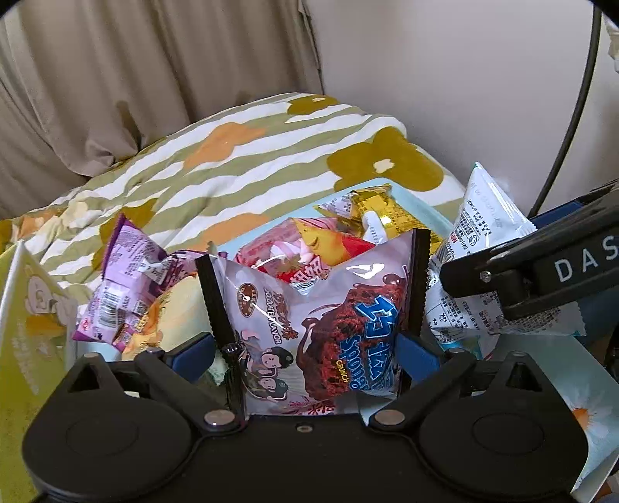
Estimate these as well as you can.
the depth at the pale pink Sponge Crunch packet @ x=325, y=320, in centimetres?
about 13.3 centimetres
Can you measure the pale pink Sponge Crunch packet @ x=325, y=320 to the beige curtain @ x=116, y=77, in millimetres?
about 1261 millimetres
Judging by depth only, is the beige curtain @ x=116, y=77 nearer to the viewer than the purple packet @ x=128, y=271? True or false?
false
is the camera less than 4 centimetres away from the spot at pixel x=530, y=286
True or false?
false
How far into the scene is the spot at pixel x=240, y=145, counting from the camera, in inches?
about 31.9 inches
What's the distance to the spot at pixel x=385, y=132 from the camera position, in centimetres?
about 68.5 centimetres
